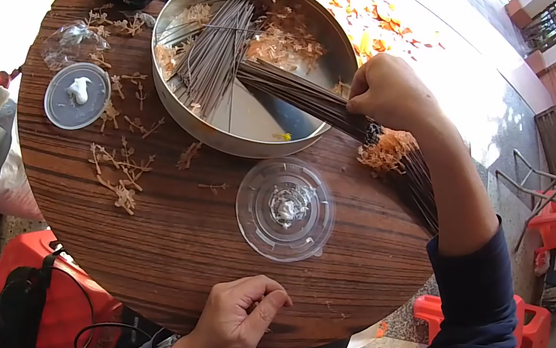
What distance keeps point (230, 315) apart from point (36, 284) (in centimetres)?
46.0

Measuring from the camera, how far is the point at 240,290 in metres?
0.290

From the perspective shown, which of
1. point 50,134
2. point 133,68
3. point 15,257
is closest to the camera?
point 50,134

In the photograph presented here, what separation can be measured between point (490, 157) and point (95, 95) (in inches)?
82.91

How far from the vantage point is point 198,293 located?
342 millimetres

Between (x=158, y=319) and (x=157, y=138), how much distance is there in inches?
9.14

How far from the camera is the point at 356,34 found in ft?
1.698

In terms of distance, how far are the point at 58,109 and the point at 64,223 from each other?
0.158 m

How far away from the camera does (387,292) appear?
1.404 feet

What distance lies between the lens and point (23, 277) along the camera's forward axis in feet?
1.335

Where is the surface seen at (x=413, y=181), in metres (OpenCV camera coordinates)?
(0.222, 0.010, 0.454)

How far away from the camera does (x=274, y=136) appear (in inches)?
16.49

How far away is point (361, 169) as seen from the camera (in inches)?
17.98

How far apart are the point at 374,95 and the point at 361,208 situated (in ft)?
0.643

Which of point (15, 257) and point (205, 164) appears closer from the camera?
point (205, 164)

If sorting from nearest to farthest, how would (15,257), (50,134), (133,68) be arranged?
(50,134) < (133,68) < (15,257)

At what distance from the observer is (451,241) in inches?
11.06

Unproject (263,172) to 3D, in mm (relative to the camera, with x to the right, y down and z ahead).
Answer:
(-20, -2, 402)

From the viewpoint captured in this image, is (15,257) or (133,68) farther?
(15,257)

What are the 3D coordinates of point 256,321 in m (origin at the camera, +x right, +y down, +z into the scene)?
(-0.018, 0.148, 0.276)

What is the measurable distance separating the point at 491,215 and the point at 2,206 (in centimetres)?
87.8

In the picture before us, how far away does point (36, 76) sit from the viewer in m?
0.317

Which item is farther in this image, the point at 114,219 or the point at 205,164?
the point at 205,164
